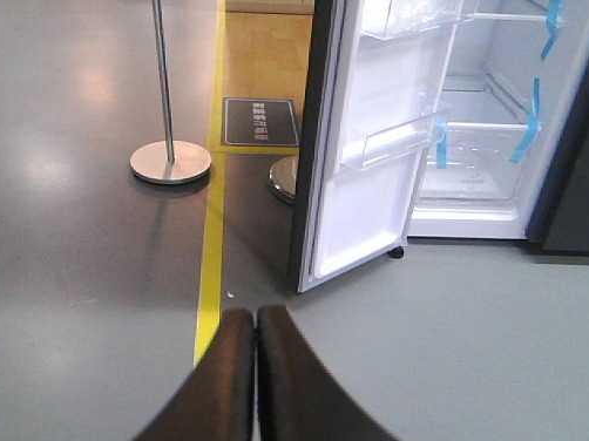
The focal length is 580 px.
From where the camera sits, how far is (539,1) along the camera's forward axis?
155.3 centimetres

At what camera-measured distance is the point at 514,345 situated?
54.60 inches

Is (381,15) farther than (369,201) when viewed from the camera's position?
No

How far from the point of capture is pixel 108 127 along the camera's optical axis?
2156 millimetres

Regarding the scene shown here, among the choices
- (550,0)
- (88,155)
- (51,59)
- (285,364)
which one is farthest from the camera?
(51,59)

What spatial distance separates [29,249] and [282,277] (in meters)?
0.683

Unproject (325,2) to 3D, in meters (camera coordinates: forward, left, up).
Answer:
(1.028, -0.055, 0.387)

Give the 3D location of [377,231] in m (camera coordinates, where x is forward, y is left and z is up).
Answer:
(1.497, -0.209, -0.028)

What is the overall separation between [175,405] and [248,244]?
60.77 inches

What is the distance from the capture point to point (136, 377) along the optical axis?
1213 millimetres

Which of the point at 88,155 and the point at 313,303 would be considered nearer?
the point at 313,303

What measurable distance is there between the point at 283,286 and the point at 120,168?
78.1cm

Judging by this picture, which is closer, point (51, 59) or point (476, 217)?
point (476, 217)

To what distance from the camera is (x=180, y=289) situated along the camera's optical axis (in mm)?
1443

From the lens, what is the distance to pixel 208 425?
0.075 m

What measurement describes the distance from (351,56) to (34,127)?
59.48 inches

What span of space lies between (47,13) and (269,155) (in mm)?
2101

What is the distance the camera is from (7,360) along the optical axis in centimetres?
121.8

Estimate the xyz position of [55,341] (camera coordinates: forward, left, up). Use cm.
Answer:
(127.4, 53.2, -27.1)

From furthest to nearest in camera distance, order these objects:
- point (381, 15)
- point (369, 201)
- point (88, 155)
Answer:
point (88, 155)
point (369, 201)
point (381, 15)

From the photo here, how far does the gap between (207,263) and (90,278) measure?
0.979 feet

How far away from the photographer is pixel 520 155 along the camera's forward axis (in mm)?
1591

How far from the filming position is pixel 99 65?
2682 mm
